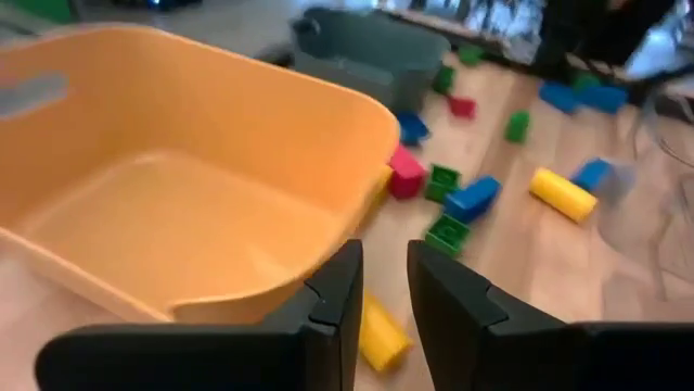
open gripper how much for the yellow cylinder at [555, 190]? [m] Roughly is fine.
Approximately 0.03 m.
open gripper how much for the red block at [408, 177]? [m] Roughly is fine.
Approximately 0.03 m.
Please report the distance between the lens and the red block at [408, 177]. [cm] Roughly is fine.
Close to 34 cm.
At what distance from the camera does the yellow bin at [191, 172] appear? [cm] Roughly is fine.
I'd estimate 35 cm.
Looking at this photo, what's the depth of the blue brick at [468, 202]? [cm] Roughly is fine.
It's about 32 cm away.
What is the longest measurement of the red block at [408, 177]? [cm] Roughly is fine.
close to 5 cm
